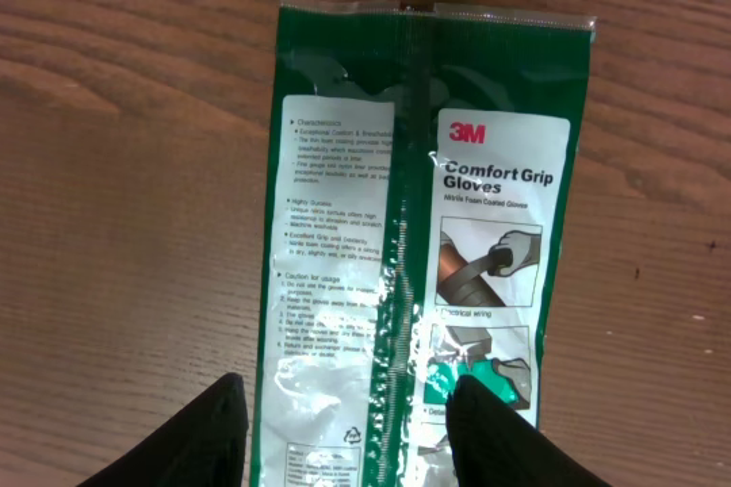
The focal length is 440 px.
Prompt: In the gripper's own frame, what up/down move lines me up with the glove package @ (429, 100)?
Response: up 4.4 centimetres

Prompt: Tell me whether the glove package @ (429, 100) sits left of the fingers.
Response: no

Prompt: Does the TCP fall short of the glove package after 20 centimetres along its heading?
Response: no

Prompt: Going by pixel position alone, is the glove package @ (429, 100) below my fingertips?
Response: no

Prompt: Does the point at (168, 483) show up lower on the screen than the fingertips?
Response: yes

